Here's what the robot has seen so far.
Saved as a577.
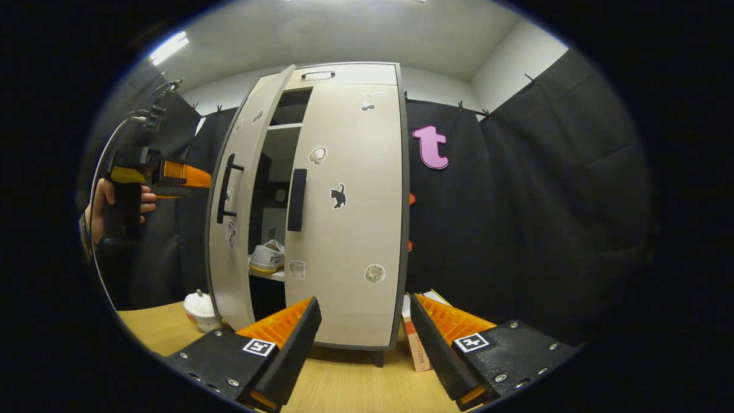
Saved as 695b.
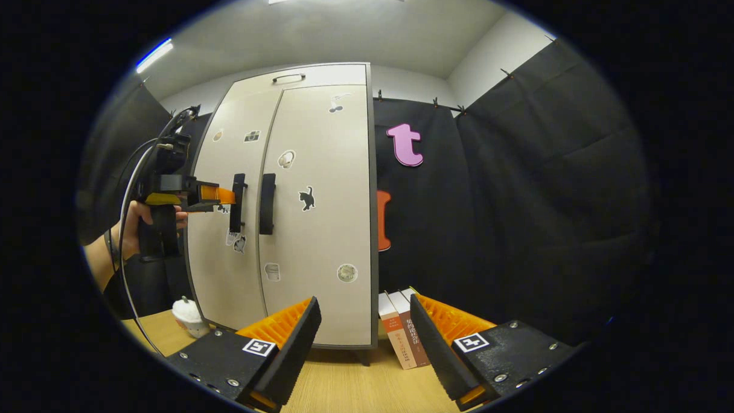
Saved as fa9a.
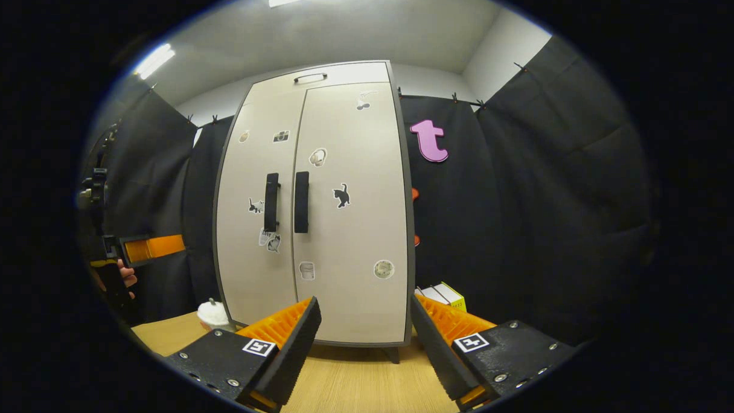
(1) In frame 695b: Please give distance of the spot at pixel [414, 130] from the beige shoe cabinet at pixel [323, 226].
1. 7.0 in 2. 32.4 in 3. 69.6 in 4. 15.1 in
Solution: 2
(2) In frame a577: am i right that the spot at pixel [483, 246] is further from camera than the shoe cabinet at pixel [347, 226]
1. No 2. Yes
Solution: 2
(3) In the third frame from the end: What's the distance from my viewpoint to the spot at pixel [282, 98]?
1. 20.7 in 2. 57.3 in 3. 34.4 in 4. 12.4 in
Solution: 1
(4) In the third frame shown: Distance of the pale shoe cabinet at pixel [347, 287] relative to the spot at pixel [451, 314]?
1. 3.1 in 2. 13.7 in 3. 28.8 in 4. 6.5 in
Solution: 2
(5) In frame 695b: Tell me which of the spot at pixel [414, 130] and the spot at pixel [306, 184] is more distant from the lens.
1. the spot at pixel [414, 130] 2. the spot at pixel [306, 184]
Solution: 1
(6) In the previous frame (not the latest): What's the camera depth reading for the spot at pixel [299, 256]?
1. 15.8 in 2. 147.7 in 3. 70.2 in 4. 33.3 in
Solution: 1
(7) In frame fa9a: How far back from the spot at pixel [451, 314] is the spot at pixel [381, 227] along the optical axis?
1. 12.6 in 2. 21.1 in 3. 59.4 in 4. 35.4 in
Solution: 1
